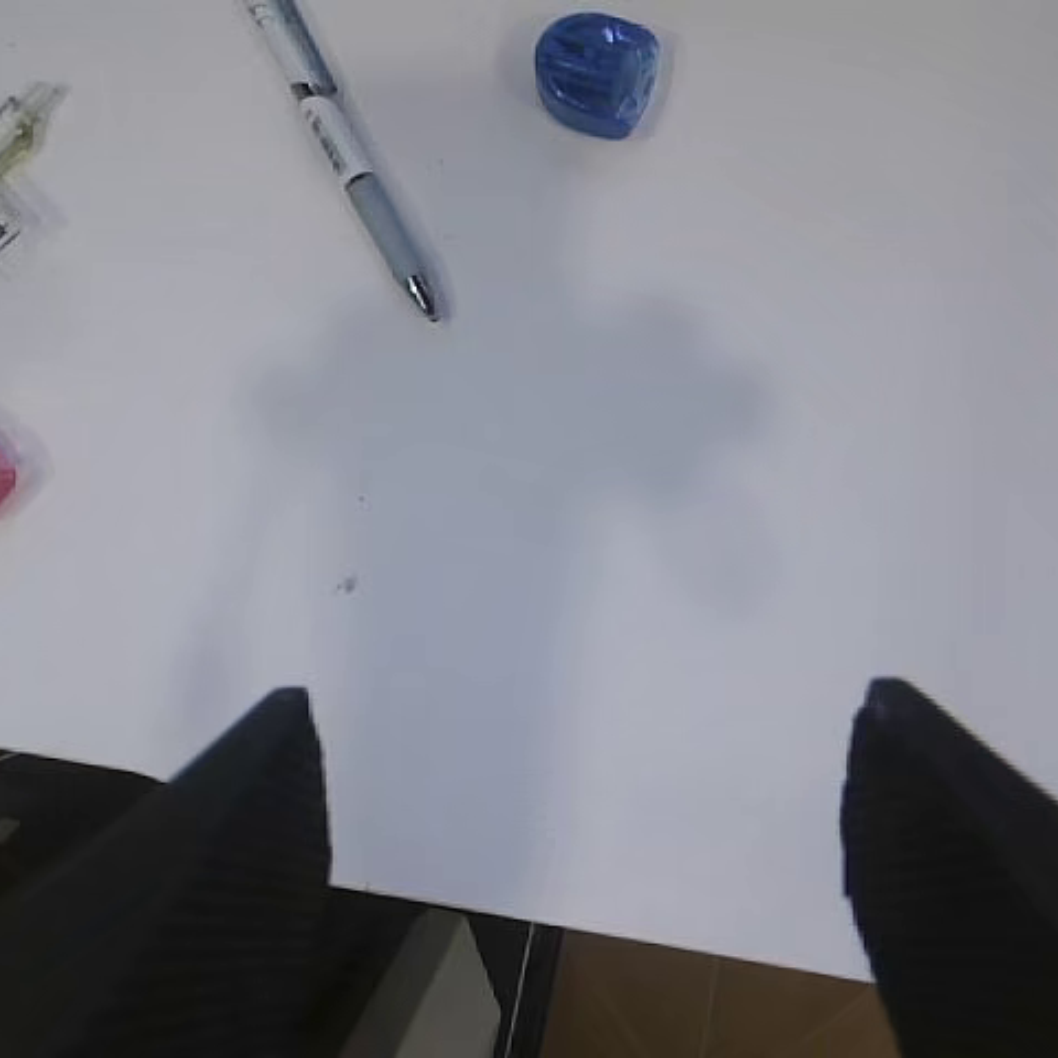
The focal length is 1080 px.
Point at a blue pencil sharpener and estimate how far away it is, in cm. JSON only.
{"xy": [596, 60], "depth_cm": 36.8}
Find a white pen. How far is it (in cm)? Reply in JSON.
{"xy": [411, 265], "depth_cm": 36.8}
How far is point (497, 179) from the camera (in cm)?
38.0
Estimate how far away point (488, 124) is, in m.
0.382
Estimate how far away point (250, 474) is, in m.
0.371
